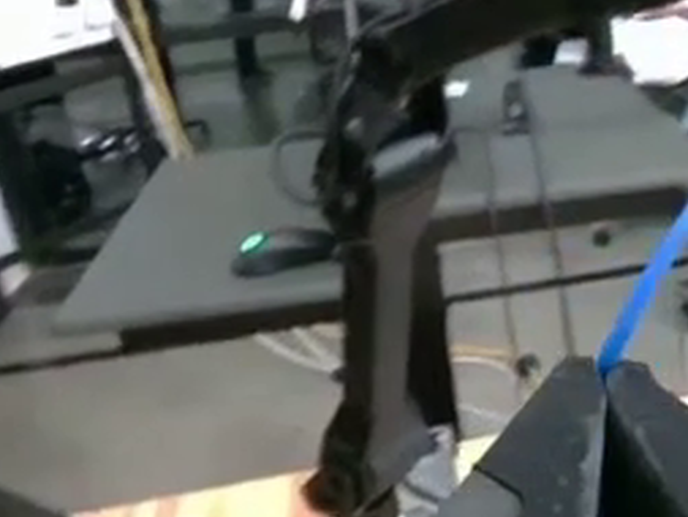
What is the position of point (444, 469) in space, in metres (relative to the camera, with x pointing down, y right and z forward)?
(0.204, 0.100, 0.850)

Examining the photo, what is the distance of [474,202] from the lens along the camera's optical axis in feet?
3.173

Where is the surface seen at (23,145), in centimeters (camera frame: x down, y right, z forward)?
(-38.7, -106.2, 325.6)

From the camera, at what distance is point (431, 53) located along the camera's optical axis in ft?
1.606

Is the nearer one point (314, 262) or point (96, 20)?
point (314, 262)

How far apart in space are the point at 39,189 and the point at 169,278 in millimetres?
2485

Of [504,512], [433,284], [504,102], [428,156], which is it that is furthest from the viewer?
[504,102]

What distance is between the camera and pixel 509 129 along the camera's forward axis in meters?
1.165

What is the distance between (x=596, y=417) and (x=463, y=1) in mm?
407

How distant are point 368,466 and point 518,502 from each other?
0.642 metres

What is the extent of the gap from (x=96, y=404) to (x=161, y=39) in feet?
4.476

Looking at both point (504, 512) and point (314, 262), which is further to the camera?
point (314, 262)

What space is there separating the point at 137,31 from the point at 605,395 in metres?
3.169

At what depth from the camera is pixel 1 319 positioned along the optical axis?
325.0cm

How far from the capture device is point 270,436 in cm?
239.2

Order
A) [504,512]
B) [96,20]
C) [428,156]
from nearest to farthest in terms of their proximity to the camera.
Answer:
[504,512]
[428,156]
[96,20]

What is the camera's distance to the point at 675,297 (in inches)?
104.87

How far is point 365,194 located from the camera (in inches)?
21.67

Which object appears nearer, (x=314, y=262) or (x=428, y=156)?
(x=428, y=156)

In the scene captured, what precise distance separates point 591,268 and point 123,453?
5.110 feet

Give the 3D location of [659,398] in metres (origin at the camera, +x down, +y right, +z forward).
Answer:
(0.015, 0.033, 0.087)

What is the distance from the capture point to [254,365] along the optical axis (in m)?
2.759

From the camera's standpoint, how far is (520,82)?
51.31 inches
